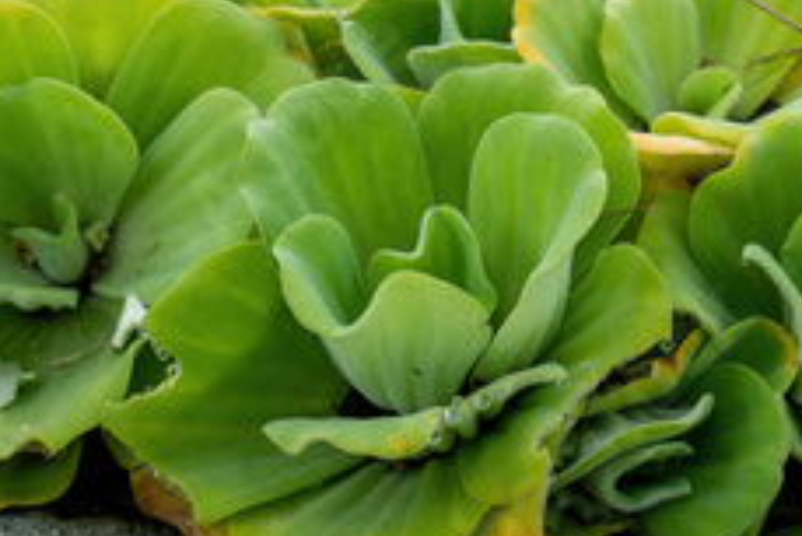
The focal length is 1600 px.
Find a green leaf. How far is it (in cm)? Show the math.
Location: (232, 390)
Edge pixels: (225, 516), (236, 246)
Span in the image = sqrt((236 - 225)^2 + (516 - 246)^2) = 270 px
True span: about 6.8 cm
Distance = focal length * true span / span in the image = 1600 * 6.8 / 270 = 40.3 cm
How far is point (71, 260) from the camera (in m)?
0.446
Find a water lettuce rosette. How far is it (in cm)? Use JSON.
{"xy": [397, 334], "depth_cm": 38.2}
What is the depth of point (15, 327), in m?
0.441
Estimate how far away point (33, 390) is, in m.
0.422
